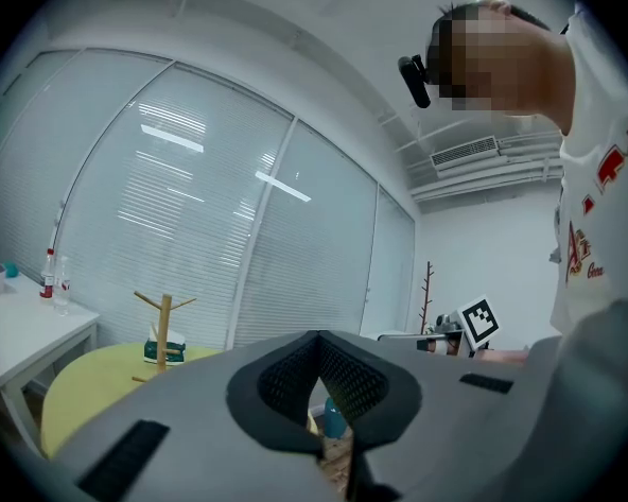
- I'd like the distance from the camera to the spot at [402, 254].
- About 1.88 m.
- Does the gap between the lens and the spot at [196, 218] exceed 0.5 m? Yes or no?
- yes
- What's the distance to the spot at [447, 165] from the camera position?
- Close to 1.57 m.
